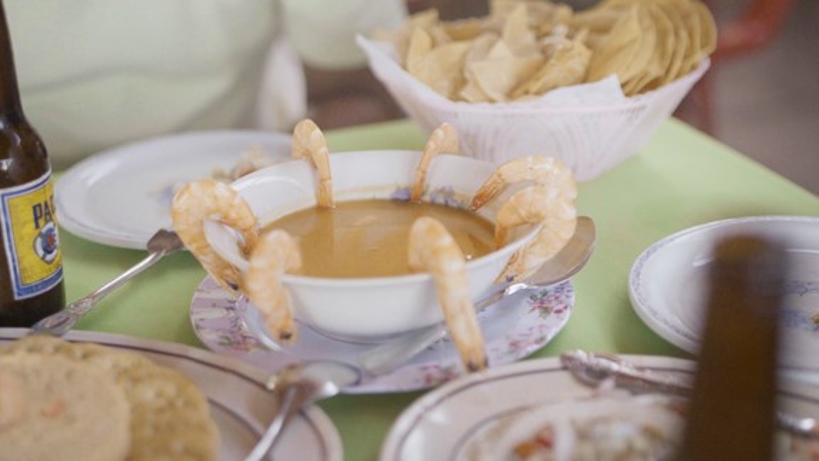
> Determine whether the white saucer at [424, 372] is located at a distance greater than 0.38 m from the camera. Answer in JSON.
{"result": true}
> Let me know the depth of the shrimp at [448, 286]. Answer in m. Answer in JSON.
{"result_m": 0.598}
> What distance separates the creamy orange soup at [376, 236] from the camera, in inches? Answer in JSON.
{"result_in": 27.1}
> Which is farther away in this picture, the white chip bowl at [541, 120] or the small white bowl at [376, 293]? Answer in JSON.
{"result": "white chip bowl"}
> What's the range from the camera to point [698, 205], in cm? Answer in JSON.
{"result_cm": 83.8}
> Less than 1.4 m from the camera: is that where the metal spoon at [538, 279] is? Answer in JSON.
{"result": true}
